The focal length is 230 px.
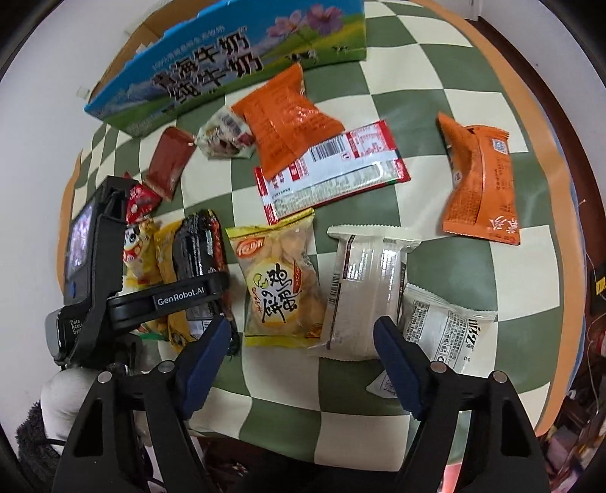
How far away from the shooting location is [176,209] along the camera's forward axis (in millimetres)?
249

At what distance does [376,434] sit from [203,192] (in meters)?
0.288

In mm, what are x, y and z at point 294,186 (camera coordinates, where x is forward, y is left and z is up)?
(202, 7, 63)

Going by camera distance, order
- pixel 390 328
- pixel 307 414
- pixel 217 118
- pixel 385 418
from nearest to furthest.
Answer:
pixel 390 328 → pixel 385 418 → pixel 307 414 → pixel 217 118

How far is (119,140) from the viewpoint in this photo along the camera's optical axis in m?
0.278

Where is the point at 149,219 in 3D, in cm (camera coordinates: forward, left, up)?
(25.8, 19.9, 4.9)

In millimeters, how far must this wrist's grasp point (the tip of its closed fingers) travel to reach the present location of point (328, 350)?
64

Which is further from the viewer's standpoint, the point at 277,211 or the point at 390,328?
the point at 277,211

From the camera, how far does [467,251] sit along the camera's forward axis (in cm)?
15.4

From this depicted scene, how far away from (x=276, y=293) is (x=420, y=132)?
0.186 m

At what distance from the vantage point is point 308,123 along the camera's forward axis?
193 millimetres

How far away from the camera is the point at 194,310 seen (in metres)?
0.208

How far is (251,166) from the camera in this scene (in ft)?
0.714

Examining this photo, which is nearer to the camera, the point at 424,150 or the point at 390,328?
the point at 390,328

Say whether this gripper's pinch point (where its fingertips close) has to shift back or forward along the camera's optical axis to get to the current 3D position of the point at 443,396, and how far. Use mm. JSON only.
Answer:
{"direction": "back", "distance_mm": 71}

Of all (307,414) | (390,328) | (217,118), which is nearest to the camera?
(390,328)

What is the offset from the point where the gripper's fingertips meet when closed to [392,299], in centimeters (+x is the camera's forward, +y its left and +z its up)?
(3.3, -6.6, 0.5)

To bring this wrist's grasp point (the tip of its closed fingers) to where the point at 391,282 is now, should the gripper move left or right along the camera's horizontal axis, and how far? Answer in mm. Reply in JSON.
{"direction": "right", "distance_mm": 65}

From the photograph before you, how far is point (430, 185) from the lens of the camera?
0.164m

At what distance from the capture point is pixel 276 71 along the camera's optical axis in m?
0.202

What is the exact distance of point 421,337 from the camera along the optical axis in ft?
0.472

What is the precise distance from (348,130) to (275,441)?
11.39 inches

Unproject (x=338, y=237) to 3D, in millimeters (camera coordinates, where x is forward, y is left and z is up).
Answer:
(186, -29, 15)

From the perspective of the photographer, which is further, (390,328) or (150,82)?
(150,82)

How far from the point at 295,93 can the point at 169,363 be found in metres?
0.240

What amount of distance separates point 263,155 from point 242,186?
3.7 cm

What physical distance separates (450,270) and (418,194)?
65 mm
